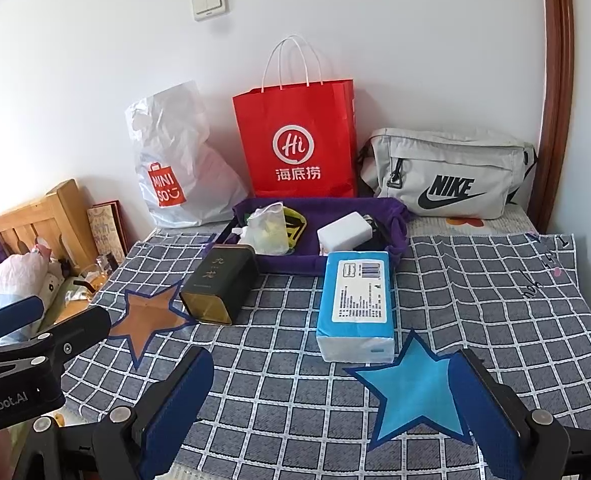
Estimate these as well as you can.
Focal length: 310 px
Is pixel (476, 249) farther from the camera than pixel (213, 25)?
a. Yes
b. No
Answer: b. No
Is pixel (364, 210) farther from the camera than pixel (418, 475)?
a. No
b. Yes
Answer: b. Yes
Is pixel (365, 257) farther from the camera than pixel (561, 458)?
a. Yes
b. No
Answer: a. Yes
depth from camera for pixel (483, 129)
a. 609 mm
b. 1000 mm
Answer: a. 609 mm
